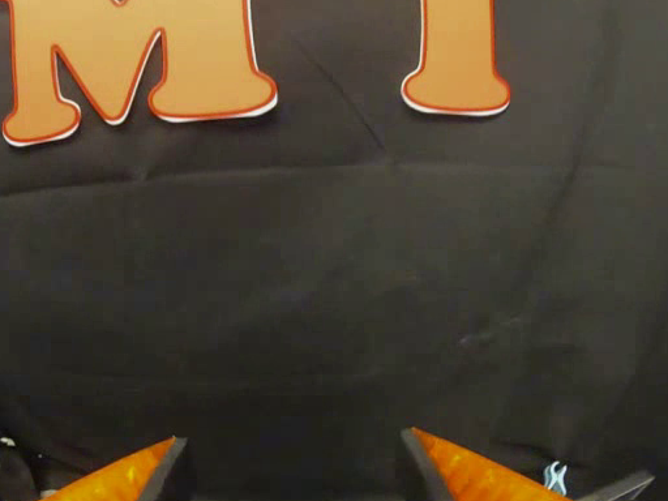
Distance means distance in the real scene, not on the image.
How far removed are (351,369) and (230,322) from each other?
0.218m

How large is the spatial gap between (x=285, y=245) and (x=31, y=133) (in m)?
0.395

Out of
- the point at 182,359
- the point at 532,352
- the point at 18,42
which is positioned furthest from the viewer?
the point at 532,352

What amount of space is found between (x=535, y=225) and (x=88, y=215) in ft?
2.141

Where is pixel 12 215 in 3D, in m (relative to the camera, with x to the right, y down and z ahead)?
(-0.462, -0.067, 0.492)

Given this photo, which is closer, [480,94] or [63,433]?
[480,94]

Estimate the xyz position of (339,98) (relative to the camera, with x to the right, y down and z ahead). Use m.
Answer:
(0.011, -0.217, 0.502)

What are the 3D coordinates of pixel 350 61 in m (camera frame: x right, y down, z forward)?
(0.026, -0.270, 0.487)

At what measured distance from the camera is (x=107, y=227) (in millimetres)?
520

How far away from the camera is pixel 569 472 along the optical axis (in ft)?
2.988

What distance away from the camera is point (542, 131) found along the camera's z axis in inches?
22.01

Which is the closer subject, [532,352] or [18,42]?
[18,42]

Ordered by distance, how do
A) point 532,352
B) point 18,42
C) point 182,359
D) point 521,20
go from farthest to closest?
point 532,352
point 182,359
point 521,20
point 18,42

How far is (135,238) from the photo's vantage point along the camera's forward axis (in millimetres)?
532

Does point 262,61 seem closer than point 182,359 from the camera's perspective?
Yes

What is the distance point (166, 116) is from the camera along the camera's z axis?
0.472m

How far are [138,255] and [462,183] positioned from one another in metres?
0.460

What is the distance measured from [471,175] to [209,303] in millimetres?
424

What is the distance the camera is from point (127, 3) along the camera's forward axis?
0.406m

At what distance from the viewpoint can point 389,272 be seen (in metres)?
0.604

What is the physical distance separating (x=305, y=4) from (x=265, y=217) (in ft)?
1.065

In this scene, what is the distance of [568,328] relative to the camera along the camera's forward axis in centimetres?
70.7

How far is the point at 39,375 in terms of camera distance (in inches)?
25.15
